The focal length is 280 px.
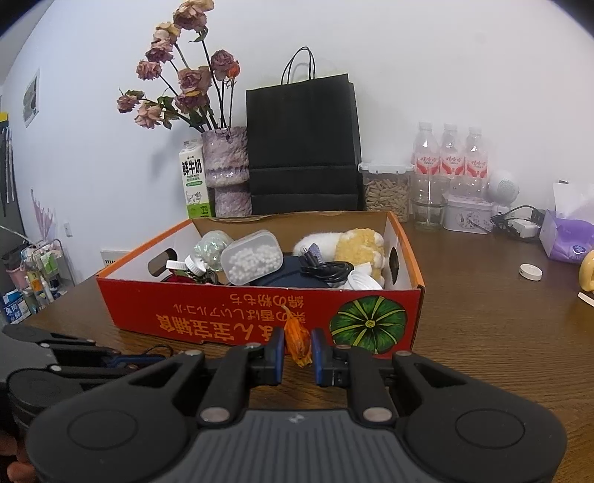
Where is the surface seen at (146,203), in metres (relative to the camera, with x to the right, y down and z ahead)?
(-0.580, -0.253, 0.931)

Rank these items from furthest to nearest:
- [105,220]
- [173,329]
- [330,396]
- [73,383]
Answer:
[105,220] > [173,329] > [330,396] > [73,383]

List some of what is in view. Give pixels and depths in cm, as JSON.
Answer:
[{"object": "orange wrapper", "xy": [297, 342], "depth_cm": 13.6}, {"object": "white lid", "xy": [531, 271], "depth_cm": 30.4}]

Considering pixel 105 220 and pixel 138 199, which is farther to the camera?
pixel 105 220

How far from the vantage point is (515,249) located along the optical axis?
39.9 cm

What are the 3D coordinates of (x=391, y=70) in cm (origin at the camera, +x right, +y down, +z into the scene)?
(22.9, -48.1, 51.3)

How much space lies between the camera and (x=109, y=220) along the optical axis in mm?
1054

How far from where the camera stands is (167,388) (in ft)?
0.209

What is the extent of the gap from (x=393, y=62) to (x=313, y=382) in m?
0.695

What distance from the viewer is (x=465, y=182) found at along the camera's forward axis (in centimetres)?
52.2

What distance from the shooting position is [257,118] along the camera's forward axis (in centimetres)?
57.3

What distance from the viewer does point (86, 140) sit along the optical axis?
912mm

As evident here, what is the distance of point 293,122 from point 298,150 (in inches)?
2.60

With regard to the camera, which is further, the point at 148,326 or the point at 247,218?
the point at 247,218

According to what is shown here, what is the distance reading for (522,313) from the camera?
0.793 ft

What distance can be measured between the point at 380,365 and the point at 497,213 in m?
0.626

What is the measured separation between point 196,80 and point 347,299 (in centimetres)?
57.3

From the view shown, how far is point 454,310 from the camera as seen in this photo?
0.270m
